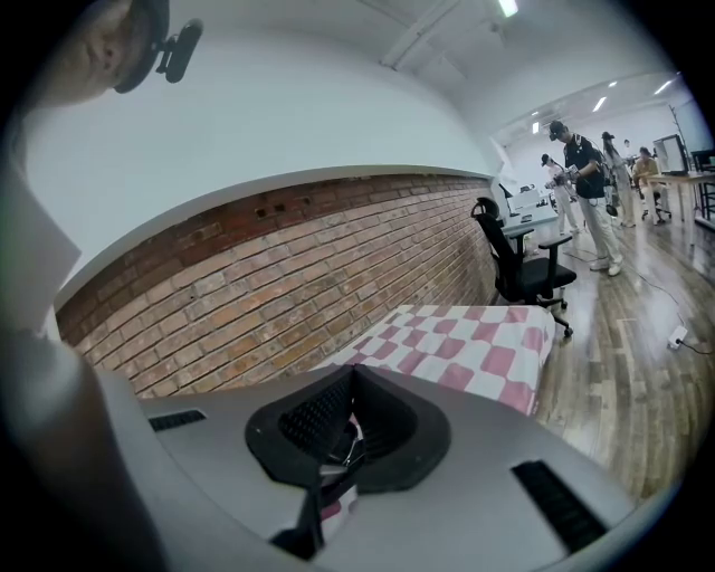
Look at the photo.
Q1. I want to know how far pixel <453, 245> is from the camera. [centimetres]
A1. Maybe 117.2 centimetres.

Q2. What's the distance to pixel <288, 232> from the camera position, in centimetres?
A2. 60.6 centimetres.

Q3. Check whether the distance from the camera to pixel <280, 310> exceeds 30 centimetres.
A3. yes

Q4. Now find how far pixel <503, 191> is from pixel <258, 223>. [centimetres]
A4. About 301.8 centimetres apart.

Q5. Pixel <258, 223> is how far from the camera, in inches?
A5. 21.7 inches.

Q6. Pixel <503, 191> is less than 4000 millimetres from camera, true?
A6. yes

